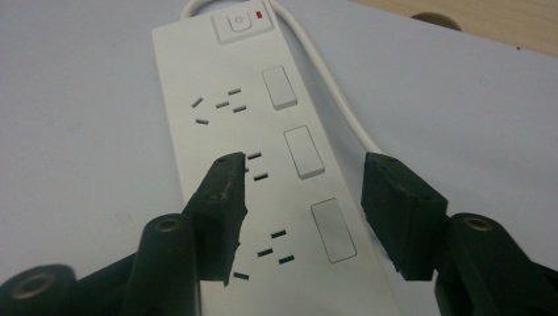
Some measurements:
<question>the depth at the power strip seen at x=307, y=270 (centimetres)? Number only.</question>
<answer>13.5</answer>
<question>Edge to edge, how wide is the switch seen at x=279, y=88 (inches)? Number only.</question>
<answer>0.5</answer>
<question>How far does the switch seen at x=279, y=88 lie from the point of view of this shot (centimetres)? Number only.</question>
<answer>17.2</answer>
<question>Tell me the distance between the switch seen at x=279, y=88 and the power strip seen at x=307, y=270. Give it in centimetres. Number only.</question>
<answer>10.2</answer>
